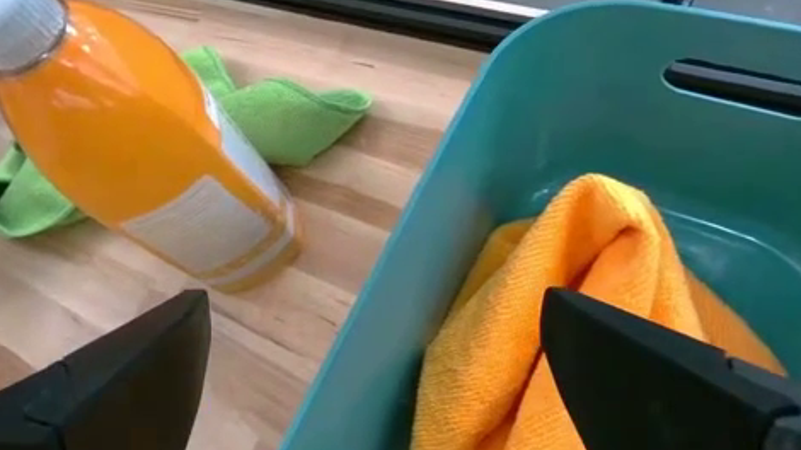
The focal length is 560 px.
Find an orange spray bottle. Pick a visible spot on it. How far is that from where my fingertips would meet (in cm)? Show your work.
Where the fingertips would meet: pixel (385, 313), depth ≈ 10.9 cm
Orange spray bottle: pixel (125, 132), depth ≈ 21.4 cm
Forward = object depth - fingertip depth = 21.4 - 10.9 = 10.5 cm
Right of the fingertips ≈ -9.0 cm
Down from the fingertips ≈ -5.2 cm
Straight-line distance = √(forward² + right² + down²) = √(10.5² + (-9.0)² + (-5.2)²) = 14.8 cm
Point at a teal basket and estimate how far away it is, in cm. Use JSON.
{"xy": [747, 171], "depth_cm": 25.5}
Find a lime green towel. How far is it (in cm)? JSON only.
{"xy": [292, 120], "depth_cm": 35.1}
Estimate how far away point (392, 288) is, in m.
0.221
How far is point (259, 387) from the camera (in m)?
0.329
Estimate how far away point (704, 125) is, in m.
0.249
